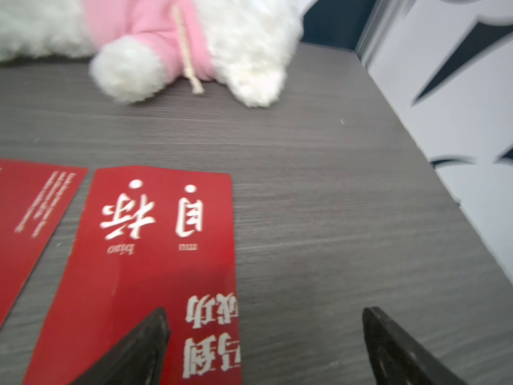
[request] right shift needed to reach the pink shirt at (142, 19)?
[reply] no
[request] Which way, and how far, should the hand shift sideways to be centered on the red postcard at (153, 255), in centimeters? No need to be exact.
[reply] 8 cm to the left.
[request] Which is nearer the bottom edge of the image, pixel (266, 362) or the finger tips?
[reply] Pixel (266, 362) is nearer the bottom of the image than the finger tips.
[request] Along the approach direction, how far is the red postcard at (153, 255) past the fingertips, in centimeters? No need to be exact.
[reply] That'd be 4 cm.
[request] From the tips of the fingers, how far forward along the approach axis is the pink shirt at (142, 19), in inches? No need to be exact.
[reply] 6 in forward.
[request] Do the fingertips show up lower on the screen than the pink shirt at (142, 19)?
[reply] Yes.
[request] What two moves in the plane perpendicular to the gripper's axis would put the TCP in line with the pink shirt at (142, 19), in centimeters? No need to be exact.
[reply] Move the gripper 11 cm to the left and 13 cm up.
